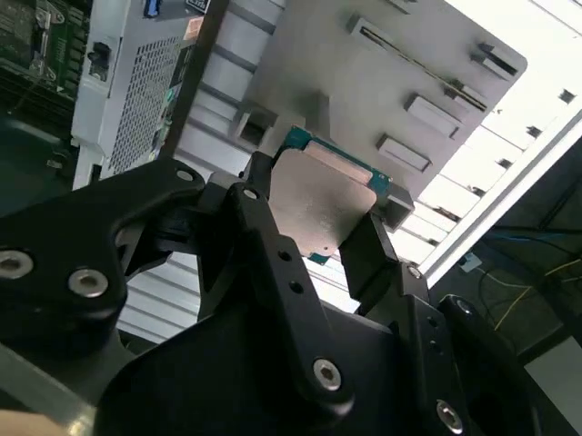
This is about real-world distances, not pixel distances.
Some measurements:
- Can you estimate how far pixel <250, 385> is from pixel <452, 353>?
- That's roughly 5.1 centimeters.
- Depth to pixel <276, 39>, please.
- Pixel <276, 39> sits about 33.1 centimeters away.
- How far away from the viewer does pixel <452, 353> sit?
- About 8.5 centimeters from the camera.
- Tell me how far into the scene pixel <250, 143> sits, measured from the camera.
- Around 34.7 centimeters.
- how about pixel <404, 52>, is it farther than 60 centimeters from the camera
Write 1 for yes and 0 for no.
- 0
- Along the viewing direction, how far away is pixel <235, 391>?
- Roughly 6.0 centimeters from the viewpoint.
